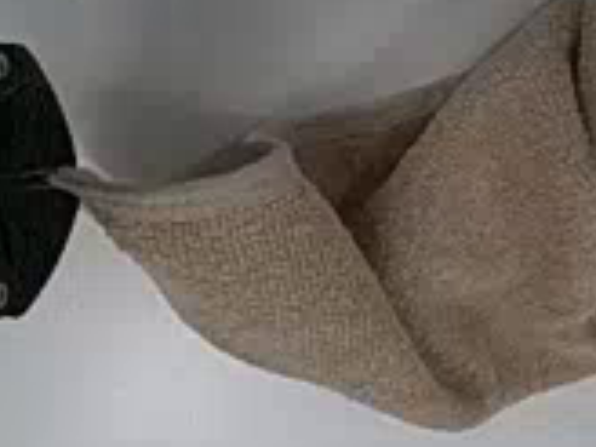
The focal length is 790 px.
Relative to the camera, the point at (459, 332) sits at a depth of 27.1 cm.
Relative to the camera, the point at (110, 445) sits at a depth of 32.6 cm.
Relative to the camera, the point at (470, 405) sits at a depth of 26.5 cm.
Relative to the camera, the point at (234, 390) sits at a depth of 32.2 cm.
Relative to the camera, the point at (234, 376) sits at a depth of 31.6 cm.
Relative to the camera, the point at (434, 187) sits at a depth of 25.2 cm.
